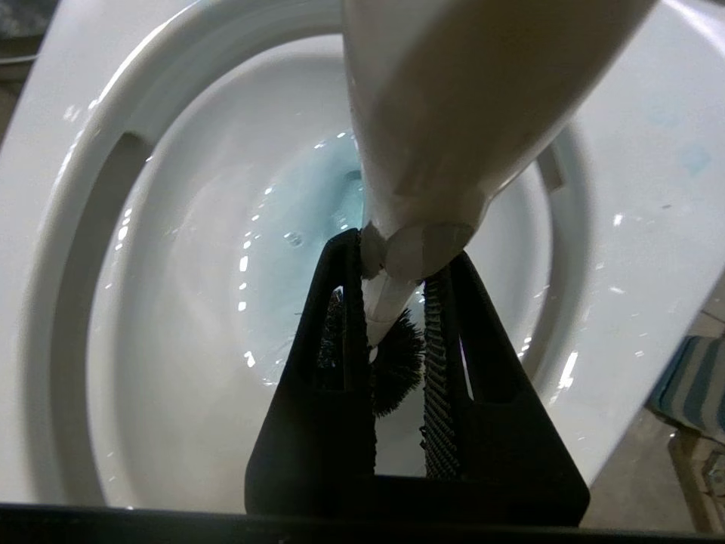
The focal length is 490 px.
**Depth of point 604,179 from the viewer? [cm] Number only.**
25.1

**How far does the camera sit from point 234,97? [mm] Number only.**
338

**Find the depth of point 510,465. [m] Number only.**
0.073

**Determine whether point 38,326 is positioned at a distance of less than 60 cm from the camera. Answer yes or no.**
Yes

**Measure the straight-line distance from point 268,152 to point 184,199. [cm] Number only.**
7.6

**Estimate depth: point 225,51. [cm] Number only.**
30.5

